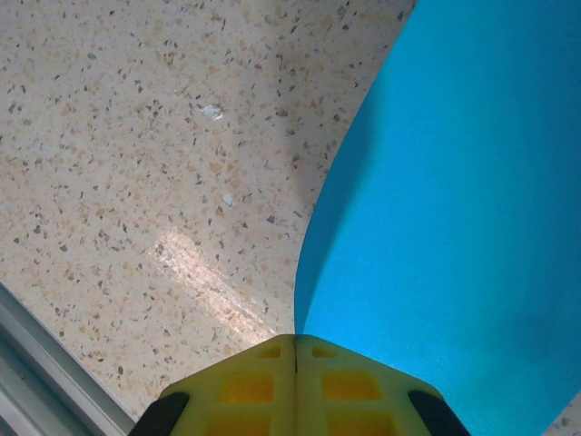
(1) Point column 349, row 19: more than 98 mm from the lens or not?
Solution: Yes.
(2) At what distance from the camera does point column 14, row 333 appear?
Solution: The picture puts point column 14, row 333 at a depth of 167 mm.
(3) Check: the blue paper at pixel column 453, row 227 nearer than 70 mm to camera?
Solution: No.
(4) Depth reading at point column 241, row 211?
Solution: In this image, the depth of point column 241, row 211 is roughly 136 mm.
